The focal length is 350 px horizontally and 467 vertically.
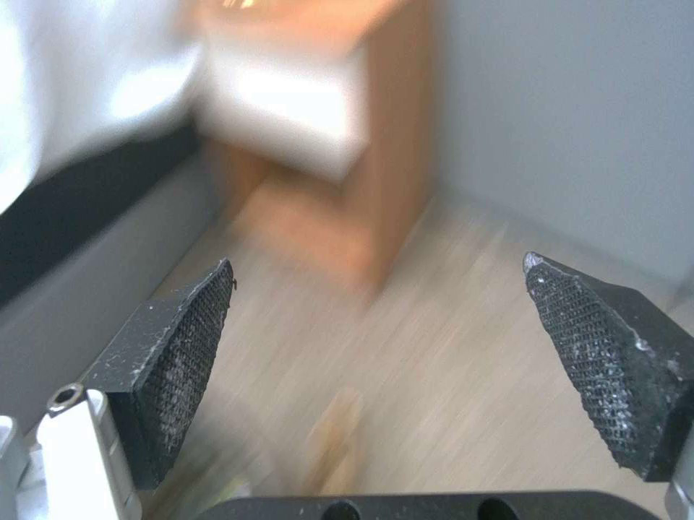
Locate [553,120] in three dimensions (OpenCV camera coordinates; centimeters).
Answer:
(35.8, -18.1, 60.6)

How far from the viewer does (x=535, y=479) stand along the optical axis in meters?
0.599

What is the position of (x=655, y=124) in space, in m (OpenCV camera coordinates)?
(0.470, -0.155, 0.531)

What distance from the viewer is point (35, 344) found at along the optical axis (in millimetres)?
697

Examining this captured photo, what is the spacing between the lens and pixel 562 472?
601 millimetres

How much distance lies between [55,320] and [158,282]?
253 mm

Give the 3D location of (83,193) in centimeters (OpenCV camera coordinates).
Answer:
(-54.8, -10.3, 72.6)

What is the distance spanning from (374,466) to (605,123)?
1.933ft

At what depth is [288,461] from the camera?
0.637 m

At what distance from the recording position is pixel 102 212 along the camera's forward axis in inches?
30.33

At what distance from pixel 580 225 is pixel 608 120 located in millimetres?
149

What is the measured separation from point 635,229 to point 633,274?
0.072 meters

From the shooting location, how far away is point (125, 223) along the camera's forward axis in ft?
2.715

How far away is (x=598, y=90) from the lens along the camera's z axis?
1.819 feet

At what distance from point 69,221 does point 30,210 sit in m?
0.070

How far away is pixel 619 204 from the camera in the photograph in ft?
1.961

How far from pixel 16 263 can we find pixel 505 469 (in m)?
0.933

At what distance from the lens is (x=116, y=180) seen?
2.575ft
